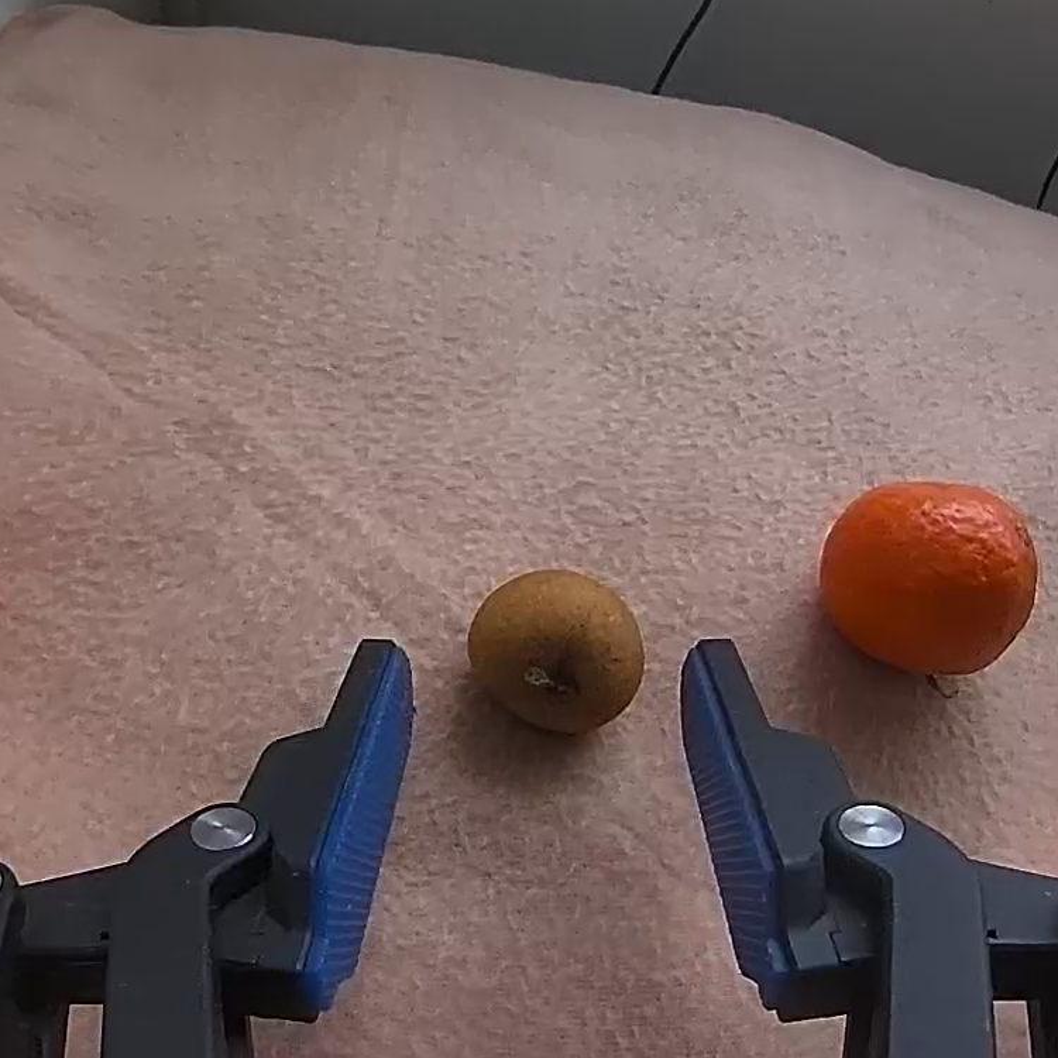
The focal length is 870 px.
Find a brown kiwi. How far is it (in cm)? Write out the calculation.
Position in the image: (552, 638)
Opposite edges: (481, 604), (635, 693)
Apparent size = sqrt((635 - 481)**2 + (693 - 604)**2) = 178 px
Real size ~ 2.7 cm
Depth = focal length * real size / apparent size = 870 * 2.7 / 178 = 13.2 cm
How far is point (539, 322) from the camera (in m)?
0.194
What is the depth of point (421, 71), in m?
0.261
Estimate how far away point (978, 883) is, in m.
0.066
